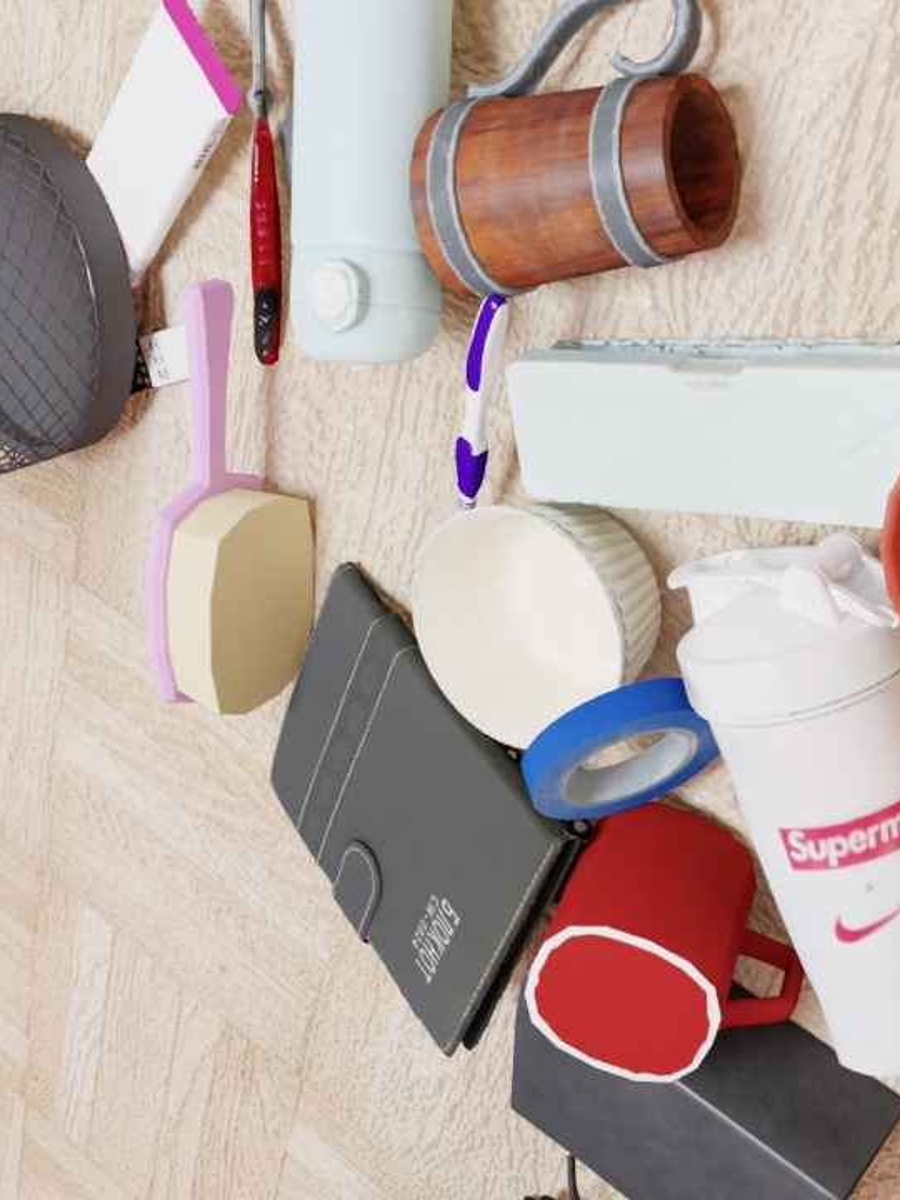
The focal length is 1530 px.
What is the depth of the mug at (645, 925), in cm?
69.2
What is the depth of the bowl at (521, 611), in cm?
70.0
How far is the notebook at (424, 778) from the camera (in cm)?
78.9
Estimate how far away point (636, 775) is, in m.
0.664
